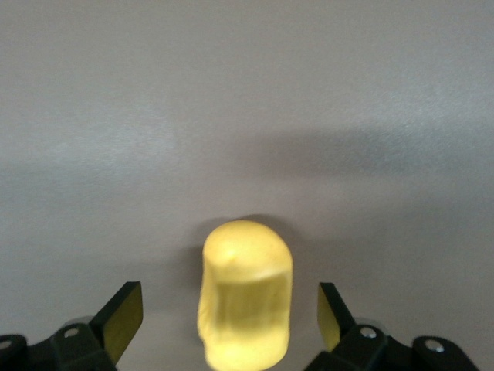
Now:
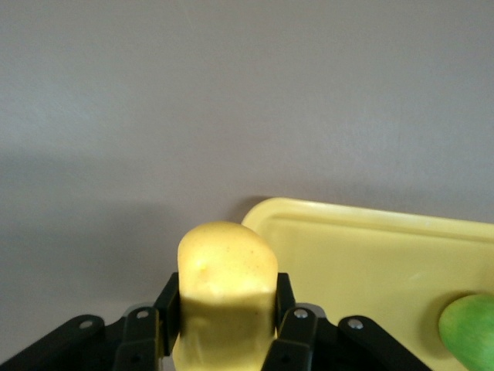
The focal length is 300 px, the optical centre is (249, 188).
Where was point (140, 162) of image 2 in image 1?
[472, 243]
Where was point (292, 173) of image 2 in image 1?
out of view
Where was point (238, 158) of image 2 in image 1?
out of view
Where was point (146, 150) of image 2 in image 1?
[480, 224]
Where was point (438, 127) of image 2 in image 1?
out of view
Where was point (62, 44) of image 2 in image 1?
[352, 100]
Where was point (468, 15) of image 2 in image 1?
out of view
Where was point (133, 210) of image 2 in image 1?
[468, 309]
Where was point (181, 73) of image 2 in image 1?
out of view
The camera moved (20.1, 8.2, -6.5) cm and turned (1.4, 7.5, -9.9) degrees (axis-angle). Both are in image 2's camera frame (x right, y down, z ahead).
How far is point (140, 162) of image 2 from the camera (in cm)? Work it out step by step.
In image 1: (472, 243)
Lens distortion: small
Corrected for the turn = (472, 243) rotated by (-1.4, -7.5, 9.9) degrees = (405, 278)
Shift in x = 405 - 140 = 265 px
Pixels from centre = 405 - 249 = 156 px
Depth = (focal length * move right - pixels from centre * move ahead) / shift = (300 * 20.1 - 156 * (-6.5)) / 265 = (6030 - (-1014)) / 265 = 7044 / 265 = 26.6 cm
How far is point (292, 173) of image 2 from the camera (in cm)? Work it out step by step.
In image 1: out of view, so can't triangulate
Depth by eye ≈ 27.6 cm
